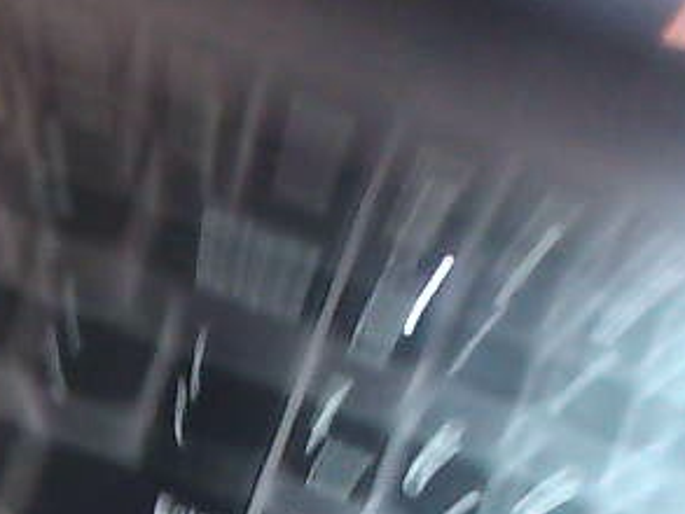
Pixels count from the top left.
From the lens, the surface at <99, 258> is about fifteen centimetres away.
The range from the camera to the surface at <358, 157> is fifteen centimetres.
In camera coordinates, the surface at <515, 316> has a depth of fifteen centimetres.
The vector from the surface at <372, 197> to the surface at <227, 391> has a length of three centimetres.
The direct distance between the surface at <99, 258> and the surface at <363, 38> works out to five centimetres.
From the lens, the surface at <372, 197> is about fifteen centimetres away.
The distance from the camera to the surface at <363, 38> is sixteen centimetres.
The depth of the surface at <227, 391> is fifteen centimetres.
